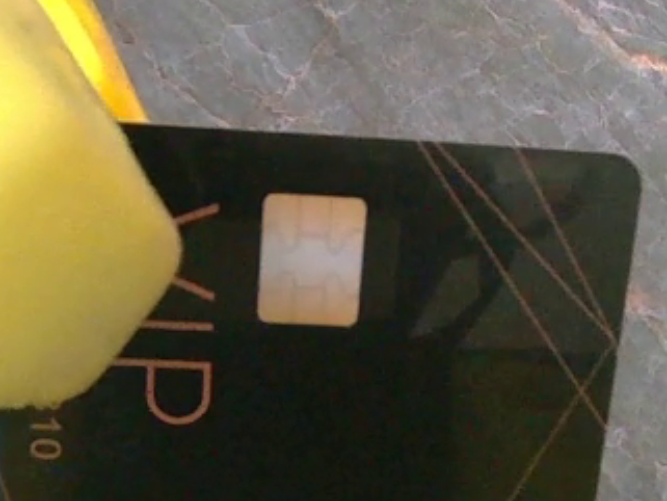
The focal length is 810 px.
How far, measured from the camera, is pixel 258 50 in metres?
0.305

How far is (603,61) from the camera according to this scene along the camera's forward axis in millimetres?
349

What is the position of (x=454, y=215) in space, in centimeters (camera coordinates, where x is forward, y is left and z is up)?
(7.1, -1.0, 0.3)

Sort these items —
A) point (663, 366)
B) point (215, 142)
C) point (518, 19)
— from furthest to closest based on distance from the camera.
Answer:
1. point (518, 19)
2. point (663, 366)
3. point (215, 142)

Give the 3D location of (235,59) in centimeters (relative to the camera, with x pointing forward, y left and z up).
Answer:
(30.2, 3.7, 7.1)

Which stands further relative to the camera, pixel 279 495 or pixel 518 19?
pixel 518 19

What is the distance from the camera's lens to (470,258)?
71 mm

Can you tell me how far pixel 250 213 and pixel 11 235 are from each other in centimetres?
2.5

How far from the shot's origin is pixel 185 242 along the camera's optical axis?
0.219ft

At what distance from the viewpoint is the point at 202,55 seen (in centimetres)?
29.9

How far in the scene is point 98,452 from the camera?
69 millimetres

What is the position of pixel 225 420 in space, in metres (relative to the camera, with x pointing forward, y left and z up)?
(0.070, 0.009, -0.015)

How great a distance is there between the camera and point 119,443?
0.069m

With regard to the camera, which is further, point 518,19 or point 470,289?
point 518,19

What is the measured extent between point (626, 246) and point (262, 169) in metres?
0.033

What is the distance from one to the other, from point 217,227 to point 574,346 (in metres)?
0.034

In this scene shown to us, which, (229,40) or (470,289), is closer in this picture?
(470,289)

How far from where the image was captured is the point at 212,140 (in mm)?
66

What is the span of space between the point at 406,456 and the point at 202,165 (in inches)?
1.24

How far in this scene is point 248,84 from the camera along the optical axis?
29.9 cm

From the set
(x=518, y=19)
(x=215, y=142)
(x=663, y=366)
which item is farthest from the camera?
(x=518, y=19)

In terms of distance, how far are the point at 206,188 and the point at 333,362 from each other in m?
0.019

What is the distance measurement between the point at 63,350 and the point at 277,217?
2.2cm
